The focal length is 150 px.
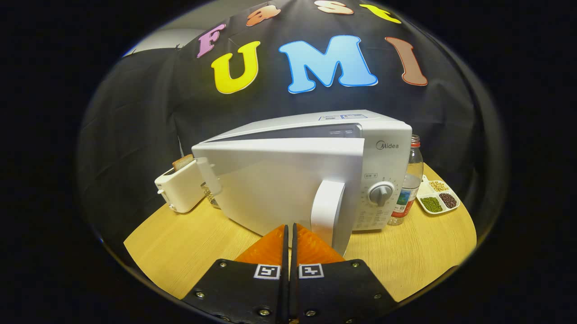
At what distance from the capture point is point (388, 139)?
150mm

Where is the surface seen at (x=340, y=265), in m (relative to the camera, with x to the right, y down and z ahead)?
(0.027, 0.064, 0.063)

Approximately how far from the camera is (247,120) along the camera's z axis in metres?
0.643

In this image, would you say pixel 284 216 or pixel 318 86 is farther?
pixel 318 86

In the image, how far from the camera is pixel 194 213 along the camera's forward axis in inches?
16.72

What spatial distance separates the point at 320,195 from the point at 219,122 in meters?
0.768

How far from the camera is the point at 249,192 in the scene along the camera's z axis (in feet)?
0.652

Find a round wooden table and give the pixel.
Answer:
(180, 252)

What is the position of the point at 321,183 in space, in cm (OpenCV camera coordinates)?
(2.5, 1.5, 12.4)

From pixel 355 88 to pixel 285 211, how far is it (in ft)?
1.745

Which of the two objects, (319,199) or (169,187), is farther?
(169,187)

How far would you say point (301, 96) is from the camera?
520mm

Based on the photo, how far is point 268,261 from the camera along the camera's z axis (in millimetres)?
77

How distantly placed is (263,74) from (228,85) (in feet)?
0.669

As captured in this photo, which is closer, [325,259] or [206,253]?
[325,259]

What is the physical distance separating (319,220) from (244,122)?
26.31 inches

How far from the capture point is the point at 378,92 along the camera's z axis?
408mm

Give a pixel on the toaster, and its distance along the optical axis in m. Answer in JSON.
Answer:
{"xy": [180, 189], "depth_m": 0.403}

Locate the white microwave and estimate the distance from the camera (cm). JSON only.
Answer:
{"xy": [383, 135], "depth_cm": 15.0}

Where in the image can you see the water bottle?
(412,180)

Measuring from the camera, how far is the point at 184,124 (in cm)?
75.6
